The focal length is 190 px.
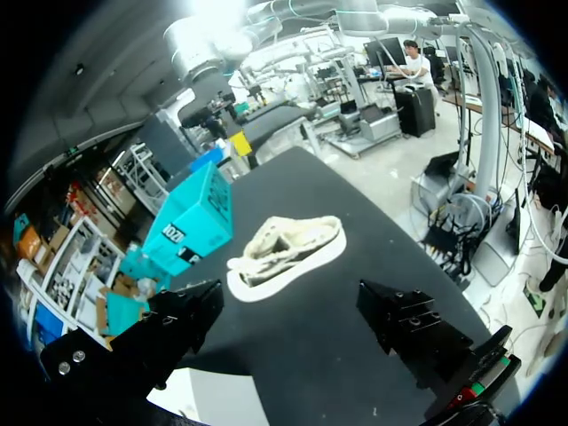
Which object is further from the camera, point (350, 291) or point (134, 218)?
point (134, 218)

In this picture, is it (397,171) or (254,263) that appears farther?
(397,171)

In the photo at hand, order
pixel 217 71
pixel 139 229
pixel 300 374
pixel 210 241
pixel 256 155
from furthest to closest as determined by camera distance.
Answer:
pixel 139 229 → pixel 256 155 → pixel 210 241 → pixel 217 71 → pixel 300 374

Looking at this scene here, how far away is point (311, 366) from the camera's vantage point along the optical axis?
8.87 inches

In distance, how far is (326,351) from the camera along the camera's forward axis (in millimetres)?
237

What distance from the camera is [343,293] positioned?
0.30 meters

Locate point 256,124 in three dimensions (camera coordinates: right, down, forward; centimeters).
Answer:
(-36.9, -102.4, 184.8)

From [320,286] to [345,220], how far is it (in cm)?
16.0

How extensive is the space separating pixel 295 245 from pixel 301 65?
6.801 ft

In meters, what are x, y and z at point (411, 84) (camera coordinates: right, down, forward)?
(1.337, -1.473, 1.337)

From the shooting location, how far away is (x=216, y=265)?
498 mm

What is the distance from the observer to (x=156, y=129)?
1.31m

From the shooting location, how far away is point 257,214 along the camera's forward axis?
0.58m

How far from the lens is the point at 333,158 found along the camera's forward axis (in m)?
2.04

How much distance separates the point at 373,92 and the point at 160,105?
211.88 inches

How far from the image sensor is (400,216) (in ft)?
3.51

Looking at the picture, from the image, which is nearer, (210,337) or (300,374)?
(300,374)

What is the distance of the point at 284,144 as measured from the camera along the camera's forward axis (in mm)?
2839

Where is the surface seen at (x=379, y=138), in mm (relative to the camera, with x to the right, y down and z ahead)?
(974, -867, 1749)

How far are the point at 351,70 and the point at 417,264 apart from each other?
2135 millimetres

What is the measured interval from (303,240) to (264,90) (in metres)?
5.36

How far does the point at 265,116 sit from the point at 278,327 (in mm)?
2182

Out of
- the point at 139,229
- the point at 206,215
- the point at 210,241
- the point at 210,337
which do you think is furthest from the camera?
the point at 139,229
